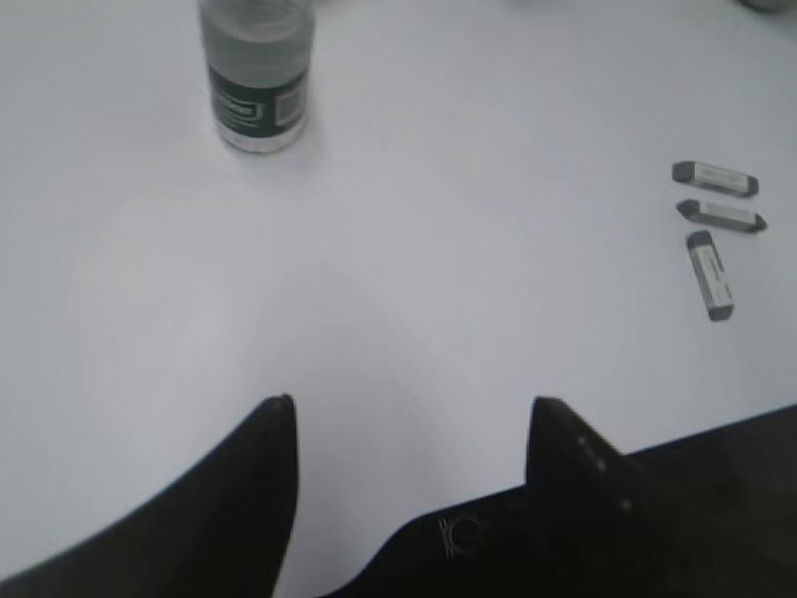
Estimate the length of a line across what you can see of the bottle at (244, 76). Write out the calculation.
Physical size ≈ 5.2 cm
Endpoints: (209, 76), (306, 76)
Size in pixels = 306 − 209 = 97 px
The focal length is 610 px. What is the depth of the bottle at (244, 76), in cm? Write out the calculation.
Depth = focal length × physical size / size in pixels = 610 × 5.2 / 97 = 32.7 cm
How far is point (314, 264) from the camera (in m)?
0.385
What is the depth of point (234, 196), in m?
0.389
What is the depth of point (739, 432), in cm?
41.3
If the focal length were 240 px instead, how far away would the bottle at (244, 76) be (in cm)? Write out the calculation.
Depth = focal length × physical size / size in pixels = 240 × 5.2 / 97 = 12.9 cm
